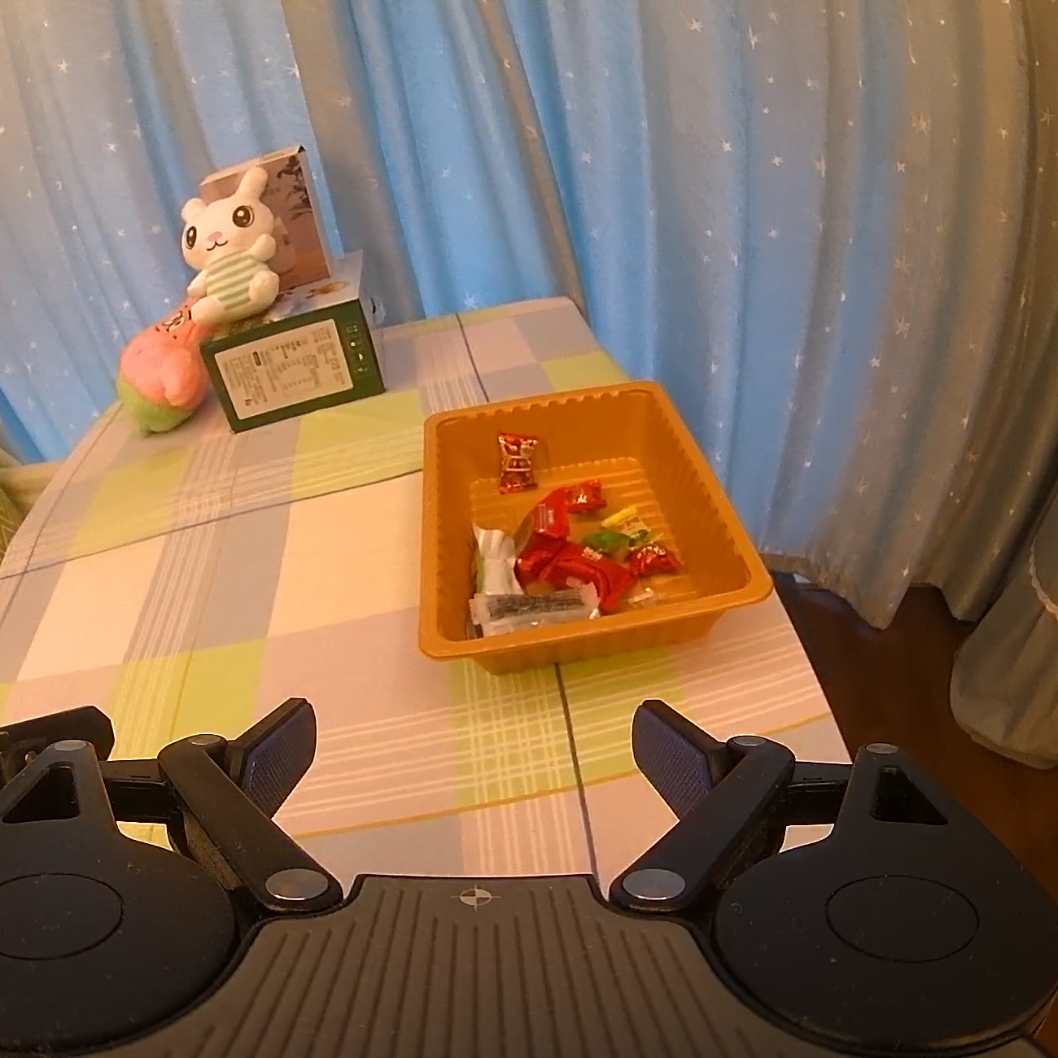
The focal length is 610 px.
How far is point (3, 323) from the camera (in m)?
1.079
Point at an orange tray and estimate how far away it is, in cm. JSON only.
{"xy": [627, 439], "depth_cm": 55.2}
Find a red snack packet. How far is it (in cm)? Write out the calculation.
Pixel: (582, 563)
Opposite edges: (554, 556), (624, 595)
Span in the image = sqrt((624 - 554)^2 + (595 - 556)^2) = 80 px
Physical span: about 5.8 cm
Depth = focal length * physical span / span in the image = 610 * 5.8 / 80 = 44.2 cm
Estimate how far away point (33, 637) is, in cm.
52.3
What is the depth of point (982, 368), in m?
0.723
